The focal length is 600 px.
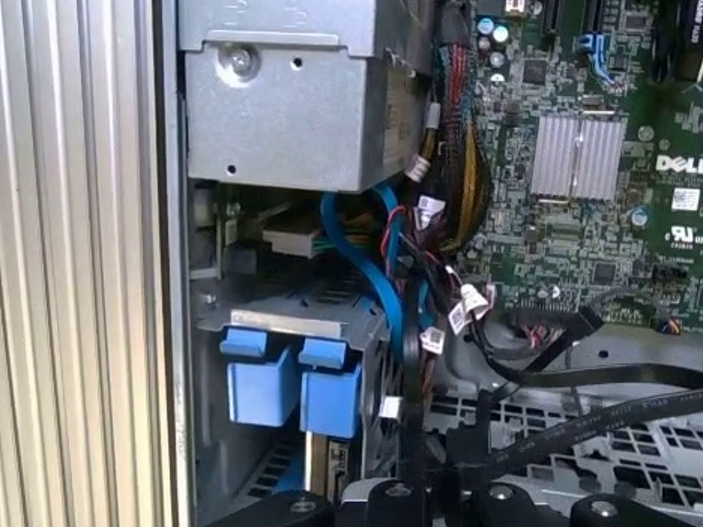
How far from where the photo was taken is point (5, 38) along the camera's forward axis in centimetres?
39.9

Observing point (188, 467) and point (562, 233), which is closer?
point (188, 467)

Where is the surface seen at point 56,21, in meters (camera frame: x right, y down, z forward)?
(-0.188, -0.154, 0.388)

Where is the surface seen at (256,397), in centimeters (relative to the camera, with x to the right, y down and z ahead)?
(-3.7, 5.3, 23.6)

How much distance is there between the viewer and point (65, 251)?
0.42 metres

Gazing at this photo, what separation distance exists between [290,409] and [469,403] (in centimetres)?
15.0

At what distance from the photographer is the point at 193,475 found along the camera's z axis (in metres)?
0.25

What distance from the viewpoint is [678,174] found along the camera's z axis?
0.993ft

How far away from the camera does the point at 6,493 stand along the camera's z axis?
0.49 m

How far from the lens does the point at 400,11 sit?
0.710 ft

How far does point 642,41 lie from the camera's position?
29.2 centimetres

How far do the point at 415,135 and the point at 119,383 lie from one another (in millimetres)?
286

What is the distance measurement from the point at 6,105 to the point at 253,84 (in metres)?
0.29

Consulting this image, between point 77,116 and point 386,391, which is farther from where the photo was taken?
point 77,116

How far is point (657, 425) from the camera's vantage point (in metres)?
0.34

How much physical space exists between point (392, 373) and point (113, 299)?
0.24 metres

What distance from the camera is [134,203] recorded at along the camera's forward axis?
15.86 inches

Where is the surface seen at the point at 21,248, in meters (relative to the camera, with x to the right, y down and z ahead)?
(-0.234, -0.011, 0.434)

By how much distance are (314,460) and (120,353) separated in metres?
0.24

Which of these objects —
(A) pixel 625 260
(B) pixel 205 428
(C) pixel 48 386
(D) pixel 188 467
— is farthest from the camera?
(C) pixel 48 386

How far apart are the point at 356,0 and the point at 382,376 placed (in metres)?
0.15

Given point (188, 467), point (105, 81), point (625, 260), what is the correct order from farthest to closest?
point (105, 81), point (625, 260), point (188, 467)

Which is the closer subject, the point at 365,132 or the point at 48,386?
the point at 365,132
